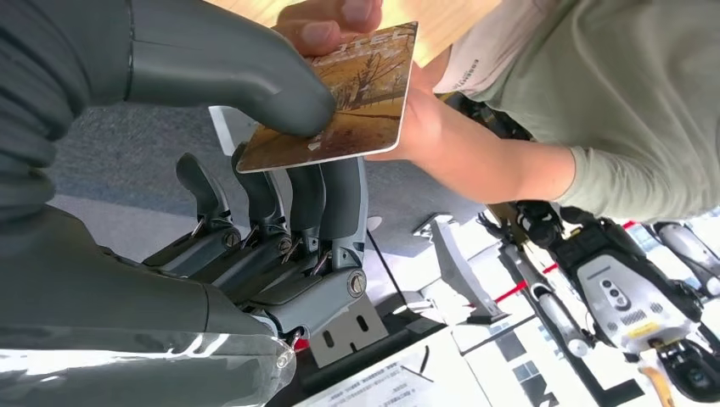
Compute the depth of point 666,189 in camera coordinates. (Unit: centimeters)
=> Roughly 37.4 cm.
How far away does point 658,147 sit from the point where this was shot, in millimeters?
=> 372 mm from the camera.
